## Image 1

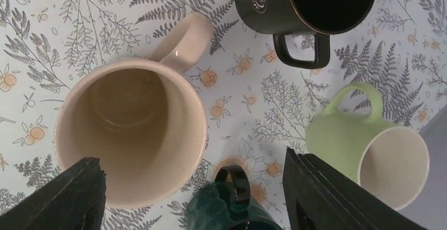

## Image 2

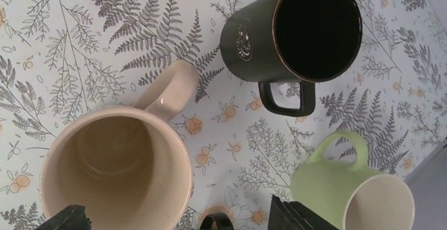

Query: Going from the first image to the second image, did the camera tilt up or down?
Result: up
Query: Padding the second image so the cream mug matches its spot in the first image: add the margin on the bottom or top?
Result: bottom
